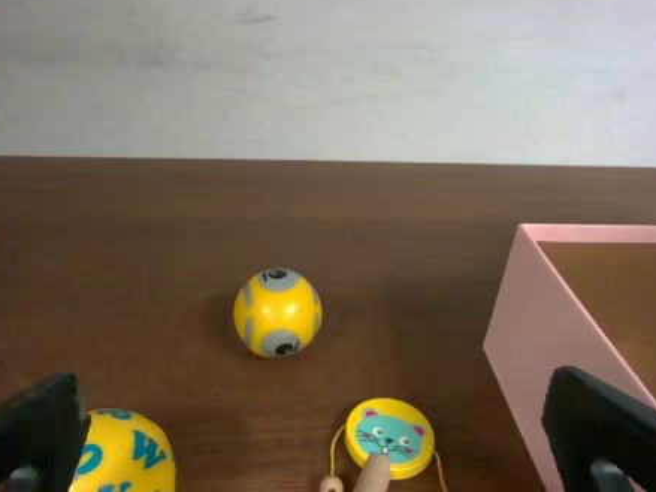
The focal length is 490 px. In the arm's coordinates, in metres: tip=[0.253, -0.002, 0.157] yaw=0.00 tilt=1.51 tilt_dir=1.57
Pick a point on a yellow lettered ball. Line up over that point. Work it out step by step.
Yellow lettered ball: at (277, 311)
Where the gripper would land: below the image
Error right in the image ≈ -0.021 m
Error up in the image ≈ 0.172 m
Image right, in the arm's axes = (cos(yaw), sin(yaw)) = (cos(0.00), sin(0.00)) = (1.000, 0.000)
Image up, in the arm's axes = (-sin(yaw), cos(yaw)) = (0.000, 1.000)
Move = error right × image right + error up × image up = -0.021 × (1.000, 0.000) + 0.172 × (0.000, 1.000) = (-0.021, 0.172) m
Target = tip + move = (0.253, -0.002) + (-0.021, 0.172) = (0.232, 0.170) m
Length of the move = √((-0.021)² + 0.172²) = 0.173 m
Lined up already (within 0.02 m)? 0.173 ≥ 0.02, so no
